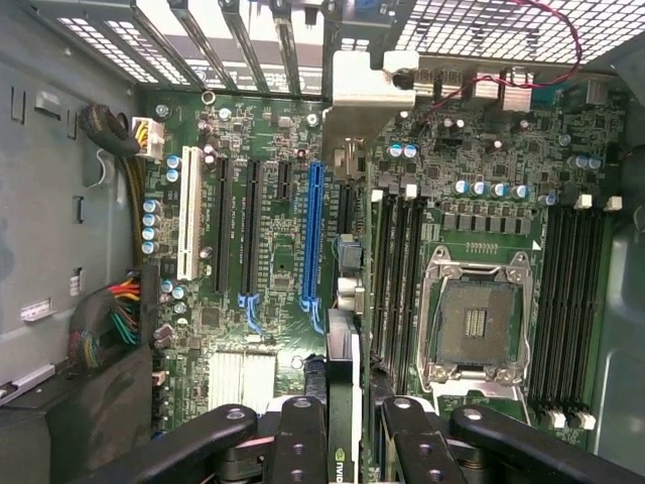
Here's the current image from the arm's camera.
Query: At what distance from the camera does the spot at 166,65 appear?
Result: 22 centimeters
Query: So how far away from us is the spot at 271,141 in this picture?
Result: 26 centimeters
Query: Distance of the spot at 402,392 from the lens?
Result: 27 centimeters
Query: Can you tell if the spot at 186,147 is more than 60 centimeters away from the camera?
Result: no
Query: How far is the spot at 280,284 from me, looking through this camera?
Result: 27 centimeters
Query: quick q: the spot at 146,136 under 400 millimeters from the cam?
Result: yes
